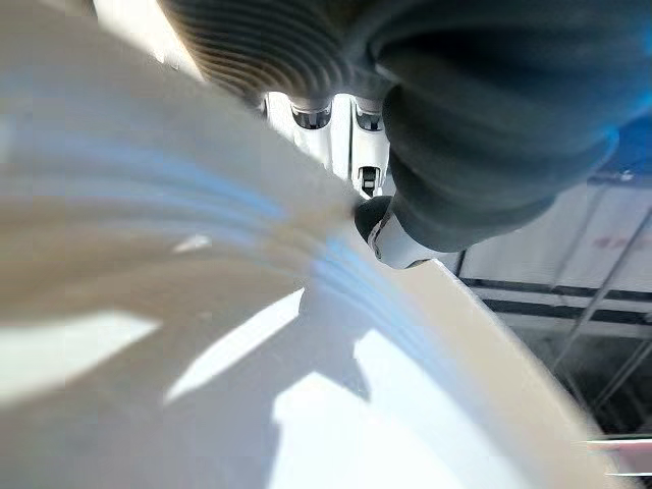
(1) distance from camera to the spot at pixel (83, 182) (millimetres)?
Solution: 96 millimetres or so.
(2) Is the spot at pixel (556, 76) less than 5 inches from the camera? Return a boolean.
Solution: True
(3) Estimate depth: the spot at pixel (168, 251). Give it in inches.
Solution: Around 4.4 inches.
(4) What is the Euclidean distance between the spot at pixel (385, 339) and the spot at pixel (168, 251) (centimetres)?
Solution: Just about 9.6 centimetres.
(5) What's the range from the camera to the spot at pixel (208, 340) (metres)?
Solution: Somewhere near 0.110 metres.
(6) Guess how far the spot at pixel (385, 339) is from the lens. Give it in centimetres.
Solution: 14.5 centimetres, roughly.
